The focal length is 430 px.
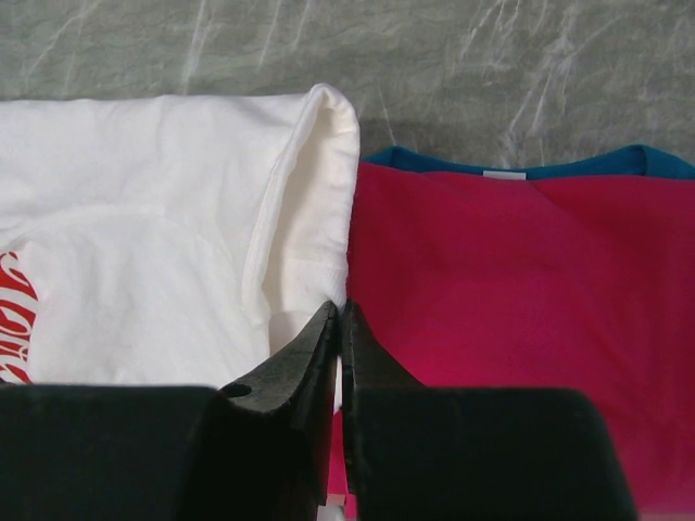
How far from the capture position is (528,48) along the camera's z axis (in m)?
0.254

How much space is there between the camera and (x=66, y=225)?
0.274 meters

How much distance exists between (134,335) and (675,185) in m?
0.320

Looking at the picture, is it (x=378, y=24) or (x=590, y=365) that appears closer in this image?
(x=590, y=365)

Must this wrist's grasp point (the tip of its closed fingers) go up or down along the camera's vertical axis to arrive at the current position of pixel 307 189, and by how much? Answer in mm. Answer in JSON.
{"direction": "up", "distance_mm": 45}

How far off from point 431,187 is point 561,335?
104mm

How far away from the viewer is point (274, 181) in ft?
0.549

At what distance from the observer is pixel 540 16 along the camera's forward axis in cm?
25.0

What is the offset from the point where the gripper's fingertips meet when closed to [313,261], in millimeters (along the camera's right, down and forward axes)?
(-11, -17, 14)

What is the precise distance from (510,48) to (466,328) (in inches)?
6.72

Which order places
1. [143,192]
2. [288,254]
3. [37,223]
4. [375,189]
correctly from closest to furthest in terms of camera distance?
[288,254] < [375,189] < [143,192] < [37,223]

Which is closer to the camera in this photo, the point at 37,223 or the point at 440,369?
the point at 440,369

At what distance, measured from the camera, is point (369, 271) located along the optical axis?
0.205 m

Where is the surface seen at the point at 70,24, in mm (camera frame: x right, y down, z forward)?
(-179, -147, 265)

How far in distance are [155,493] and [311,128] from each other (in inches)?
5.88

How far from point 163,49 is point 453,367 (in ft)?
0.840

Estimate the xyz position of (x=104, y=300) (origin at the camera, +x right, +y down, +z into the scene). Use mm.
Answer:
(-163, 27, 275)

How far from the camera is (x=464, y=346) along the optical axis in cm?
21.2

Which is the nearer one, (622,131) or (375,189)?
(375,189)

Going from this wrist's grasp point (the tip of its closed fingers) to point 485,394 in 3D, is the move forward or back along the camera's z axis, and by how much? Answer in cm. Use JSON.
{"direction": "back", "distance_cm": 11.5}

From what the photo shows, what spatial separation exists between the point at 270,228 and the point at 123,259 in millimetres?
150

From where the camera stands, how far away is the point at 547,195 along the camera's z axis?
0.744 feet

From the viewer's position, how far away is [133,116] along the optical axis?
246 mm

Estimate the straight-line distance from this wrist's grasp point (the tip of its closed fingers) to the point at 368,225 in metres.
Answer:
0.066

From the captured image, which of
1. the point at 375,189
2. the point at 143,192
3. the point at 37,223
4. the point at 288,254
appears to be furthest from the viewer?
the point at 37,223

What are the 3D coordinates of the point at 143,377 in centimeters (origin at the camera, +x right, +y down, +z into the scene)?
(-13.6, 7.7, 27.2)

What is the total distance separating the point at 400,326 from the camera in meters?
0.207
